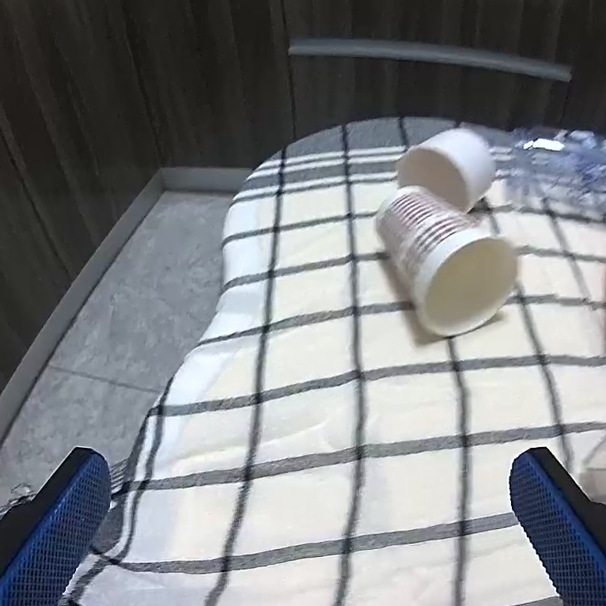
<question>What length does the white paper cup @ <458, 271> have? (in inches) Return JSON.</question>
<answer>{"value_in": 3.9}</answer>
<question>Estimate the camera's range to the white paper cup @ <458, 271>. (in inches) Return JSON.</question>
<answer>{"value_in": 10.7}</answer>
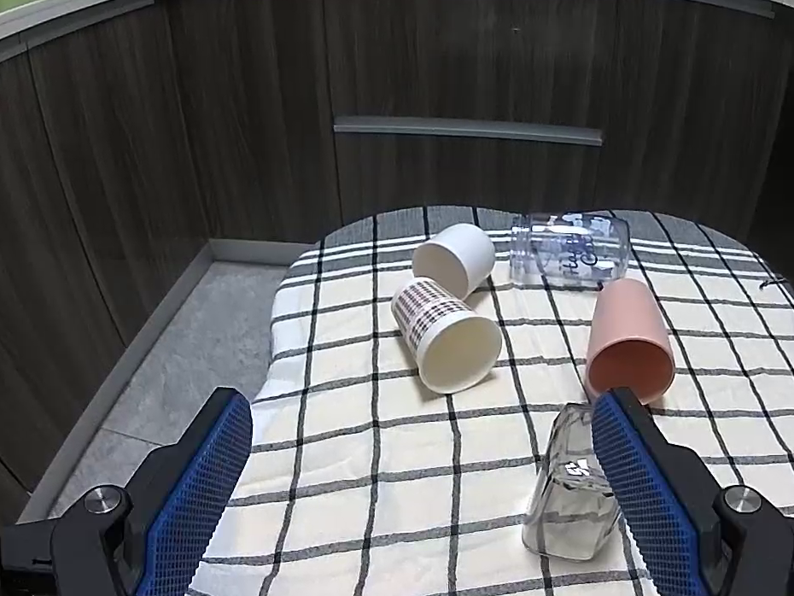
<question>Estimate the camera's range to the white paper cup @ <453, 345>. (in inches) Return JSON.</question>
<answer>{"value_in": 15.8}</answer>
